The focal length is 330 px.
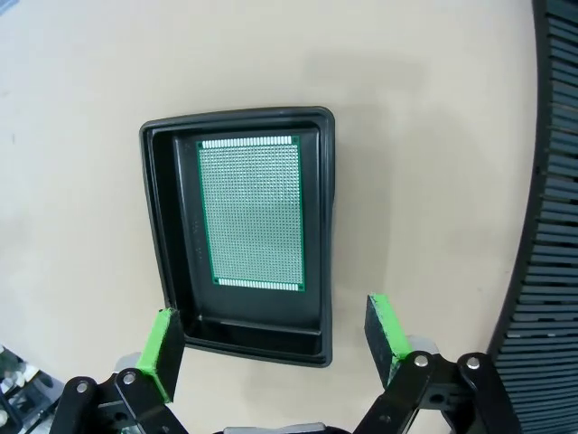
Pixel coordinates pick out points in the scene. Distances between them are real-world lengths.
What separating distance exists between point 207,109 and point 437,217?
186 millimetres

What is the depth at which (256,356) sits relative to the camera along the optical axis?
9.90 inches

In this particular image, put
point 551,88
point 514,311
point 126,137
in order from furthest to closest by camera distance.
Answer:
point 126,137
point 514,311
point 551,88

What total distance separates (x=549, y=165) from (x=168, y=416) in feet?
0.803

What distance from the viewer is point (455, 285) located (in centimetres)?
22.8

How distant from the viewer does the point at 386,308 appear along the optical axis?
12.4 cm

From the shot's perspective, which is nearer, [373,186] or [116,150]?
[373,186]

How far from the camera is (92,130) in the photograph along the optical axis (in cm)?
25.9

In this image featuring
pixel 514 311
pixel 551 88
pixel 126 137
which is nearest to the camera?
pixel 551 88

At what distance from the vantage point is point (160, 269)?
0.245 m

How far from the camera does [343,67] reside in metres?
0.201

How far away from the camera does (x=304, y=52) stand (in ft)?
0.668

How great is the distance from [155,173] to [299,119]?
113mm

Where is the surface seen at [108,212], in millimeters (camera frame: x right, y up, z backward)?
(-174, 10, -281)

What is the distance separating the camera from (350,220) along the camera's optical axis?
0.232 meters

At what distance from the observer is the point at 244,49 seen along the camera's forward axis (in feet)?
0.693

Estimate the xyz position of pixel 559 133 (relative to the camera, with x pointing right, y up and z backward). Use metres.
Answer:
(0.180, 0.061, -0.160)

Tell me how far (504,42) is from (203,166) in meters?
0.243

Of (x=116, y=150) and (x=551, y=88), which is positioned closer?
(x=551, y=88)

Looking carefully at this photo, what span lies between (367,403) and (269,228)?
198mm

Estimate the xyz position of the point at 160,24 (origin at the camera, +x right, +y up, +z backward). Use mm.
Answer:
(-106, 162, -217)

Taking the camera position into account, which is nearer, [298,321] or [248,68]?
[248,68]

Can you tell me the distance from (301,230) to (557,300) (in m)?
0.216
